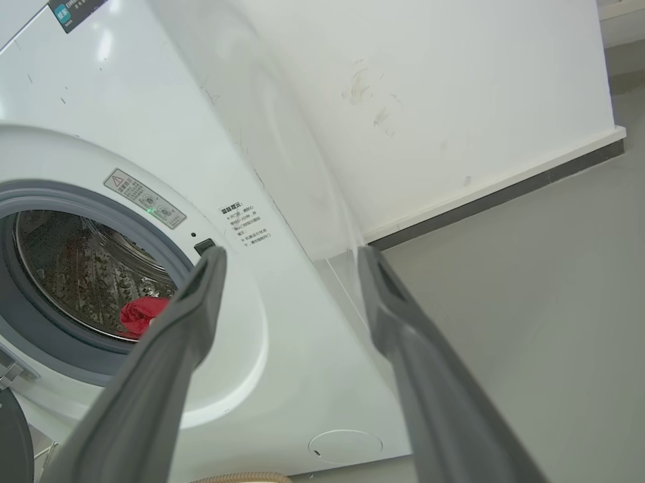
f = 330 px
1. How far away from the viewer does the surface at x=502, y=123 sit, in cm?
88.7 centimetres
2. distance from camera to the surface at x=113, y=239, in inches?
32.3 inches
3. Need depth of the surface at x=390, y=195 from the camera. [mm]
992 millimetres
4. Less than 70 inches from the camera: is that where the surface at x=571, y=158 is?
yes
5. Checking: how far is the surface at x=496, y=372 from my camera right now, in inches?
24.6 inches
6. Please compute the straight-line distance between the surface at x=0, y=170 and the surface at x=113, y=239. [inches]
22.1 inches
